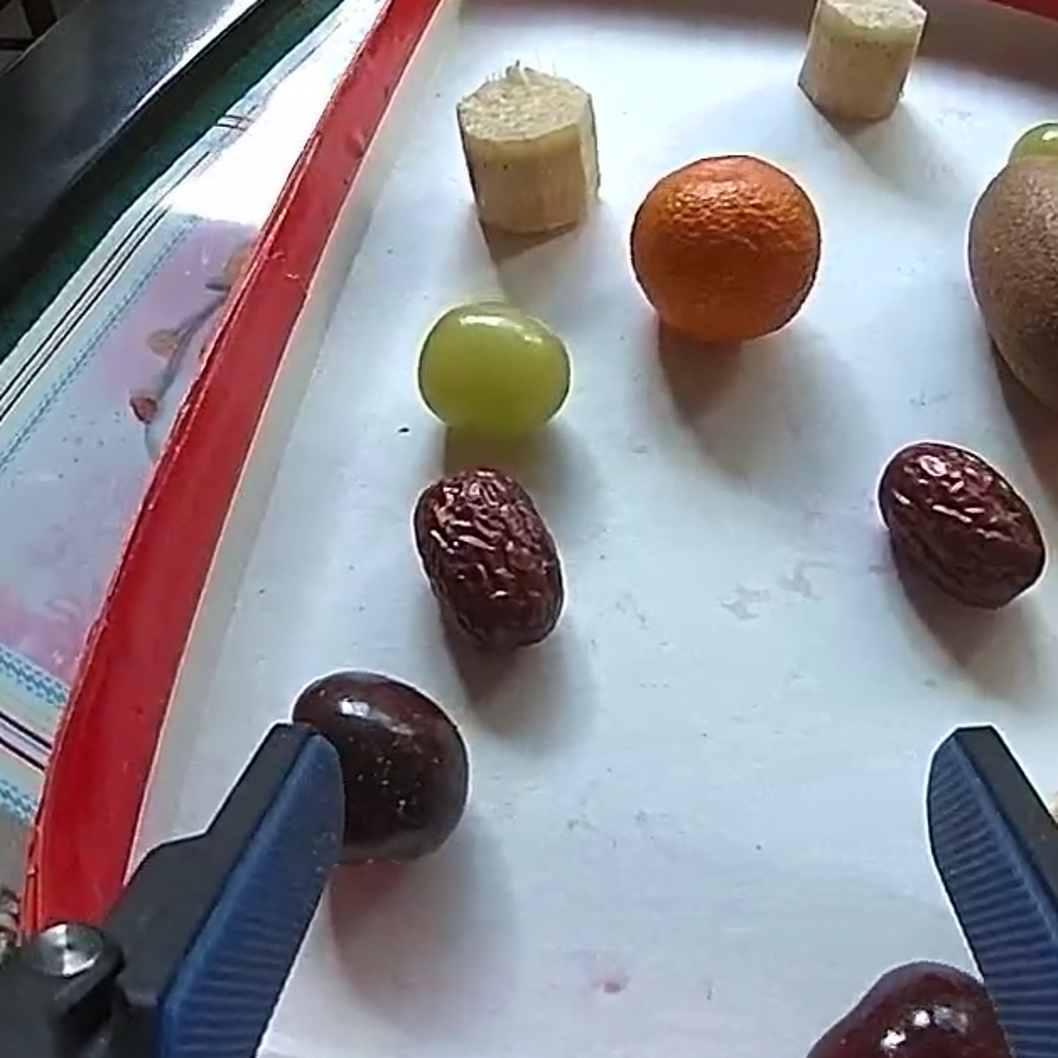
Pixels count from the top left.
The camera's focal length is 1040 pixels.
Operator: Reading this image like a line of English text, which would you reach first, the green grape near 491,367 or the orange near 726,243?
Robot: The green grape.
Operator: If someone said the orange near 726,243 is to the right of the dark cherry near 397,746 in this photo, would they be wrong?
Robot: No.
